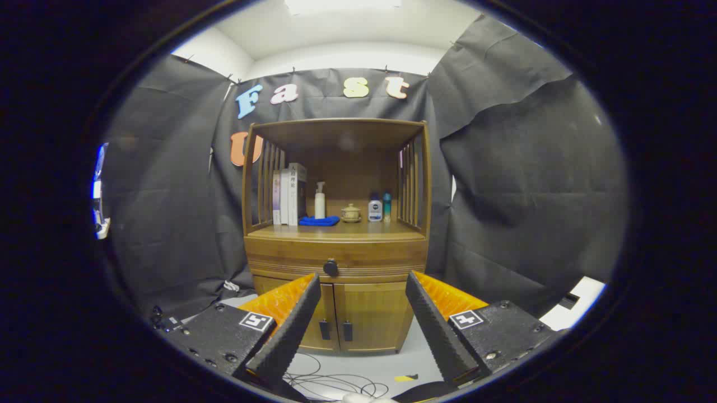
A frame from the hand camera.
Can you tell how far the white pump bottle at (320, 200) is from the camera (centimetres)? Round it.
77 cm.
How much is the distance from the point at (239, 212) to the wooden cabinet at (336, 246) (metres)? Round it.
1.02 m.
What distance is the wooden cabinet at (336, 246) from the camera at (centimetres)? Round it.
47 cm.
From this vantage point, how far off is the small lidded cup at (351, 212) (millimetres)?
744 mm.
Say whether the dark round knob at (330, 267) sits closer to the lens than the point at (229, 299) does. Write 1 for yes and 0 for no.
1
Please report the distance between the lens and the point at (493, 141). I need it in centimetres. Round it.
62 cm.
